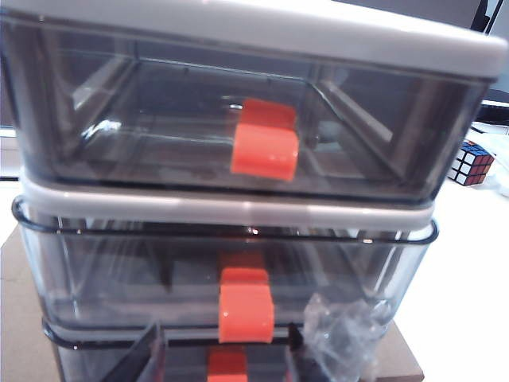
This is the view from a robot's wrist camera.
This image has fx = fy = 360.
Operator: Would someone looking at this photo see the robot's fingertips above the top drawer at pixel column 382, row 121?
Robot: no
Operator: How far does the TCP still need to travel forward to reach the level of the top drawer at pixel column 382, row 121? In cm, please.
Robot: around 4.4 cm
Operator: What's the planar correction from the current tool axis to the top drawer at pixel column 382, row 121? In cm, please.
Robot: right: 4.6 cm and up: 4.4 cm
